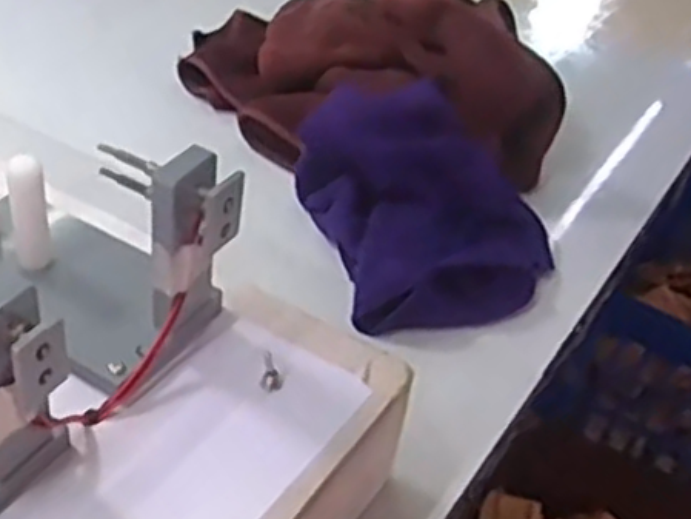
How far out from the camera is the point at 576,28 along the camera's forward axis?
49.70 inches

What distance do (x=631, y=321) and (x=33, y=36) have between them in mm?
737

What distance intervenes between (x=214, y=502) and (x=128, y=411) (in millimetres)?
54

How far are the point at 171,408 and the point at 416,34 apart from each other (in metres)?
0.33

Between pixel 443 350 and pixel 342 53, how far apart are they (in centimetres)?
23.1

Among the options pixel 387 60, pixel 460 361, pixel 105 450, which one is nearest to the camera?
pixel 105 450

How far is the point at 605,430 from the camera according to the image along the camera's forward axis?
4.123ft

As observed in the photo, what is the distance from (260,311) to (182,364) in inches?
1.82

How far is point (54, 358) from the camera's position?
28.7cm

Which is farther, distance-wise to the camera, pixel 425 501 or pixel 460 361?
pixel 460 361

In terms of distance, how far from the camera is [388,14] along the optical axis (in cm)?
63.3

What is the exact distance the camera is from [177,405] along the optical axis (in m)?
0.37

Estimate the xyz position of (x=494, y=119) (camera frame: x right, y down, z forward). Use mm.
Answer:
(87, -83, 601)

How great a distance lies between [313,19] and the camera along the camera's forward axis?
680mm

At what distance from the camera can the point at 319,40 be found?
0.66m

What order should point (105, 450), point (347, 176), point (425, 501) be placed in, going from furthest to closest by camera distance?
point (347, 176), point (425, 501), point (105, 450)

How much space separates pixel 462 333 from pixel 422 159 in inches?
4.31

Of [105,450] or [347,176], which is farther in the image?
[347,176]

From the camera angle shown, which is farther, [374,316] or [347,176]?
[347,176]

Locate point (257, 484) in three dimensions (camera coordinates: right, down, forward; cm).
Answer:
(-3.2, 8.1, 34.0)

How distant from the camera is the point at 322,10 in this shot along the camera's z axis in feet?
2.26

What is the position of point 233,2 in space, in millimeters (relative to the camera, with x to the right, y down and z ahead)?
(-91, -203, 774)

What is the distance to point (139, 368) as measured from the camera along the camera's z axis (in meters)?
0.37
